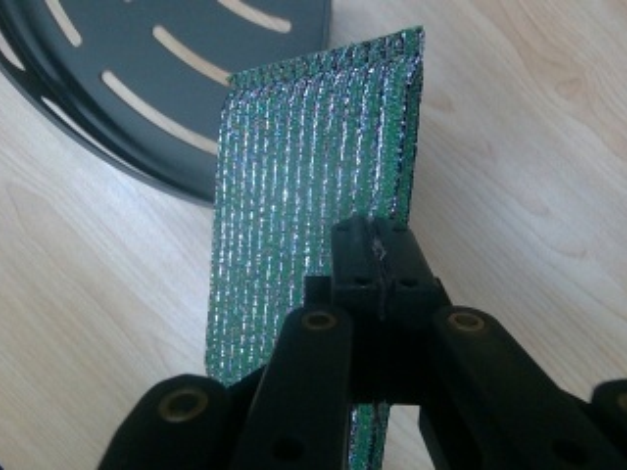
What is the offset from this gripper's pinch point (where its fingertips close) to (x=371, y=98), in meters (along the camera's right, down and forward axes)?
(0.005, -0.046, 0.012)

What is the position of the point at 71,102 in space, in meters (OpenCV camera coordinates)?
(-0.142, -0.078, 0.252)

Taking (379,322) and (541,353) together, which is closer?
(379,322)

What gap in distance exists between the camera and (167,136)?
252 mm

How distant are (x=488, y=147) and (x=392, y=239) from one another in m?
0.177

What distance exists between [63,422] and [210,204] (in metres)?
0.164

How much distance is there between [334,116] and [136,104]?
16.4 cm

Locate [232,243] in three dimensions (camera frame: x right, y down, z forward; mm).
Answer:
(-33, 4, 177)

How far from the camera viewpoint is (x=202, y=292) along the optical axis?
0.257 metres

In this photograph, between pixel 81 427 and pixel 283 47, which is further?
pixel 81 427

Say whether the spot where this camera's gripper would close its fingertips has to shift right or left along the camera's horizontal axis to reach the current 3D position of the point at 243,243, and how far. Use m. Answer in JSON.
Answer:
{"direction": "left", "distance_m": 0.040}

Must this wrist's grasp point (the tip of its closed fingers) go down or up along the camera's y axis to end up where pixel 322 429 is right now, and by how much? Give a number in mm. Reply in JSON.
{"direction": "down", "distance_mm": 17}

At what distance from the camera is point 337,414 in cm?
5.3

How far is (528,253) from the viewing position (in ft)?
0.813

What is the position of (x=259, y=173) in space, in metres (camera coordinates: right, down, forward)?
(-0.021, -0.024, 0.168)

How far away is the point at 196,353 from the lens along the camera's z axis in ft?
0.852

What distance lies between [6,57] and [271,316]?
201mm

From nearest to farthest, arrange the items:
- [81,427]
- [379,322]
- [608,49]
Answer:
[379,322] < [608,49] < [81,427]

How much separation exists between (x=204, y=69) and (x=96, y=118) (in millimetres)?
70

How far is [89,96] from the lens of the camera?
0.252 meters

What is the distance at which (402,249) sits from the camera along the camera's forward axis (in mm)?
93

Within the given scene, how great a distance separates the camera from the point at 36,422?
266 millimetres

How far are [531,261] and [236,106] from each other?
7.45 inches

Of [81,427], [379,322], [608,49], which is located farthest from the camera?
[81,427]

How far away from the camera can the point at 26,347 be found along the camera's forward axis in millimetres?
264

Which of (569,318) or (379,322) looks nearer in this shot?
(379,322)

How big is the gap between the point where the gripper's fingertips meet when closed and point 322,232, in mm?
34
